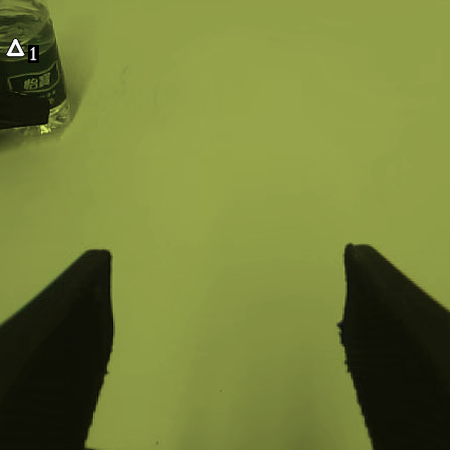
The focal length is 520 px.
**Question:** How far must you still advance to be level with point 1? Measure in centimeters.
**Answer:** 29.6 centimeters

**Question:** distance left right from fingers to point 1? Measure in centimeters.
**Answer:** left 15.3 centimeters

